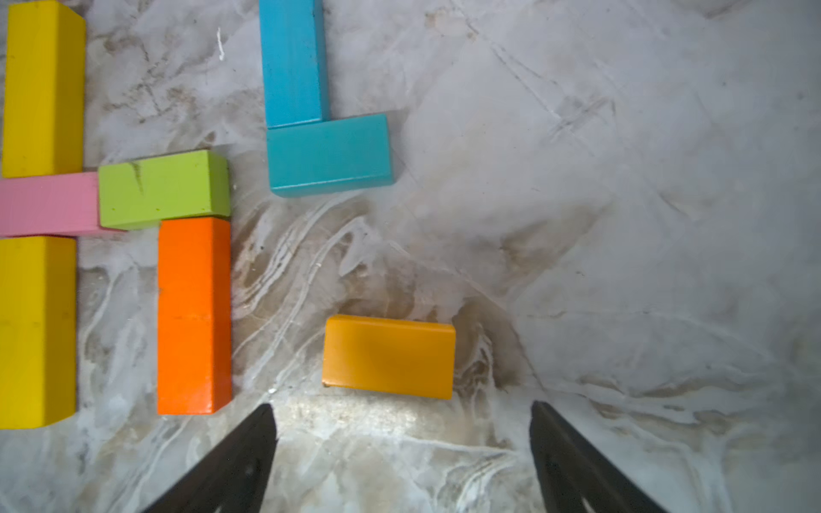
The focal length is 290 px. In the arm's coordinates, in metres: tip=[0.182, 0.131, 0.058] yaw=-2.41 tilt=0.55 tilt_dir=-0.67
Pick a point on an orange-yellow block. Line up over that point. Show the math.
Orange-yellow block: at (383, 355)
Where the gripper would land: (414, 383)
Error right in the picture ≈ -0.013 m
Error up in the picture ≈ 0.011 m
Picture right, in the arm's axes = (cos(yaw), sin(yaw)) = (cos(-2.41), sin(-2.41)) = (-0.744, -0.668)
Picture up, in the arm's axes = (-sin(yaw), cos(yaw)) = (0.668, -0.744)
Move = error right × picture right + error up × picture up = -0.013 × (-0.744, -0.668) + 0.011 × (0.668, -0.744) = (0.017, 0.001) m
New position = tip + move = (0.182, 0.131) + (0.017, 0.001) = (0.199, 0.132) m
Distance to move = √(0.017² + 0.001²) = 0.017 m
Already lined up (within 0.02 m)? 0.017 < 0.02, so yes
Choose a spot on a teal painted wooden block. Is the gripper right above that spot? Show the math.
Teal painted wooden block: at (335, 155)
Where the gripper would land: (414, 383)
Error right in the picture ≈ -0.038 m
Error up in the picture ≈ 0.097 m
Picture right, in the arm's axes = (cos(yaw), sin(yaw)) = (cos(-2.41), sin(-2.41)) = (-0.744, -0.668)
Picture up, in the arm's axes = (-sin(yaw), cos(yaw)) = (0.668, -0.744)
Move = error right × picture right + error up × picture up = -0.038 × (-0.744, -0.668) + 0.097 × (0.668, -0.744) = (0.093, -0.047) m
New position = tip + move = (0.182, 0.131) + (0.093, -0.047) = (0.275, 0.084) m
Distance to move = √(0.093² + (-0.047)²) = 0.104 m
Lined up (within 0.02 m)? 0.104 ≥ 0.02, so no
